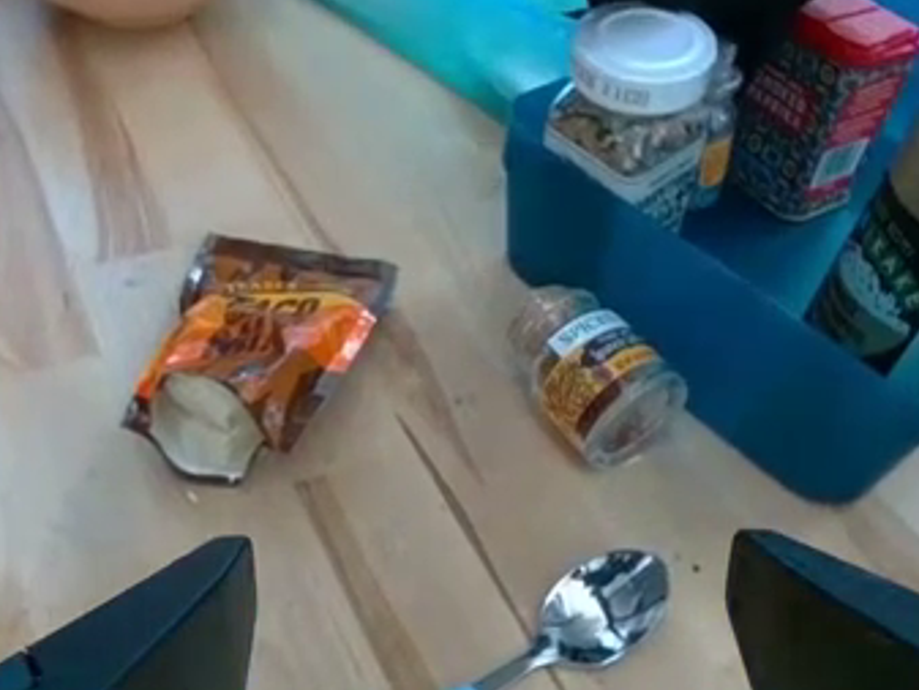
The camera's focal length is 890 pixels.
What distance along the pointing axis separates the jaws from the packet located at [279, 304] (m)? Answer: Close to 0.23 metres.
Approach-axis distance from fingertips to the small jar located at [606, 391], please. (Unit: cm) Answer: About 17 centimetres.
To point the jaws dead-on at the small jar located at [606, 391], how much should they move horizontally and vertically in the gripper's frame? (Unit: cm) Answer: Shift 4 centimetres to the right and 3 centimetres down.
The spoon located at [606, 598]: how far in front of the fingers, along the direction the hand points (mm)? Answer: 128 millimetres or so.
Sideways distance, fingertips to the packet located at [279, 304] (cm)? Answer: 7 centimetres to the left, roughly.
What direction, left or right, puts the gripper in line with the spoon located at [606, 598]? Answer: Going by the photo, right.
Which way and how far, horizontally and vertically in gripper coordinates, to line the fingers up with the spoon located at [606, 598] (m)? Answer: The in-plane displacement from the gripper axis to the spoon located at [606, 598] amounts to 0.04 metres to the right and 0.08 metres down.
